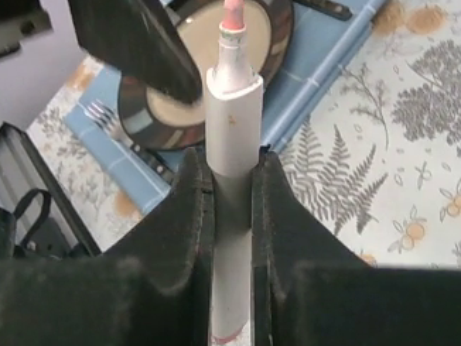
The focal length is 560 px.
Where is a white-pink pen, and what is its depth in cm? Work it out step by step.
Location: (234, 95)
Endpoints: (209, 165), (255, 165)
Size in pixels = 255 - 209 = 46 px
Physical size: about 1.0 cm
Distance = focal length * physical size / size in pixels = 560 * 1.0 / 46 = 12.2 cm
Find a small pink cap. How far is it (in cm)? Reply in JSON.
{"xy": [234, 6], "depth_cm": 10.9}
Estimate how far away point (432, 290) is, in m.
0.034
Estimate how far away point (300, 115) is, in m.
0.484
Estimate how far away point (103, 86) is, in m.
0.673
